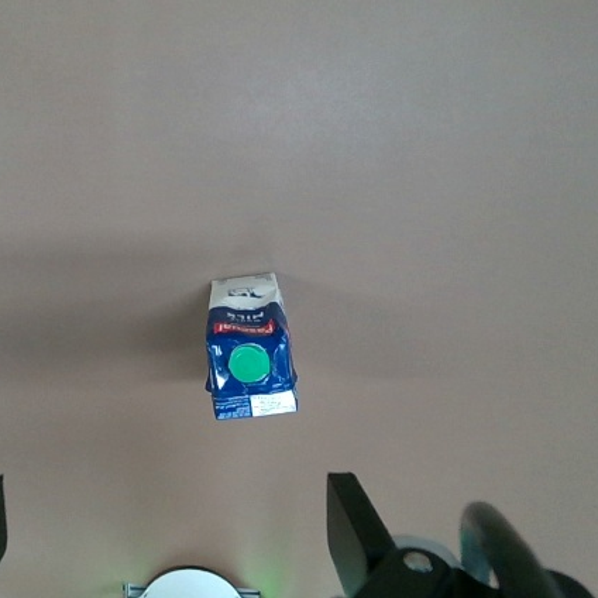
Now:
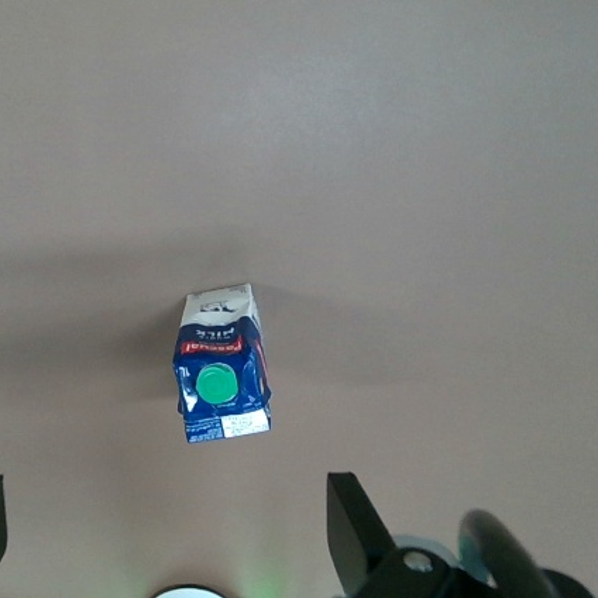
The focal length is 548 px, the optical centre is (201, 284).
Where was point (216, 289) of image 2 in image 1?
[241, 277]
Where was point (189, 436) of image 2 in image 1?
[218, 413]
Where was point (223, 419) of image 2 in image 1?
[252, 398]
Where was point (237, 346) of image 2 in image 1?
[269, 328]
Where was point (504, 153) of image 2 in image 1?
[529, 160]
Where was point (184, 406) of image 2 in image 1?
[213, 384]
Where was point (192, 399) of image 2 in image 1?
[223, 377]
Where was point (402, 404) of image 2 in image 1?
[414, 399]
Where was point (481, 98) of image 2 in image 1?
[511, 105]
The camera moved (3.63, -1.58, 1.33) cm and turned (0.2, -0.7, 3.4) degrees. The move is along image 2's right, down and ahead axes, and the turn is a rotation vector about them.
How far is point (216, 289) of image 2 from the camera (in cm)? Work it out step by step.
In image 1: (241, 277)
Lens distortion: small
With the camera's turn undone = (241, 277) rotated by (-0.2, 0.7, -3.4) degrees = (247, 276)
Parallax in x = 247 - 216 = 31 px
Pixels from centre = 247 - 201 = 46 px
Depth = (focal length · move right - pixels from centre · move ahead) / parallax = (548 · 3.63 - 46 · 1.33) / 31 = (1989.24 - 61.18) / 31 = 1928.06 / 31 = 62.2 cm
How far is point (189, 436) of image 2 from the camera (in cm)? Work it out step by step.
In image 1: (218, 413)
Lens distortion: small
With the camera's turn undone = (218, 413) rotated by (-0.2, 0.7, -3.4) degrees = (232, 414)
Parallax in x = 232 - 189 = 43 px
Pixels from centre = 232 - 201 = 31 px
Depth = (focal length · move right - pixels from centre · move ahead) / parallax = (548 · 3.63 - 31 · 1.33) / 43 = (1989.24 - 41.23) / 43 = 1948.01 / 43 = 45.3 cm
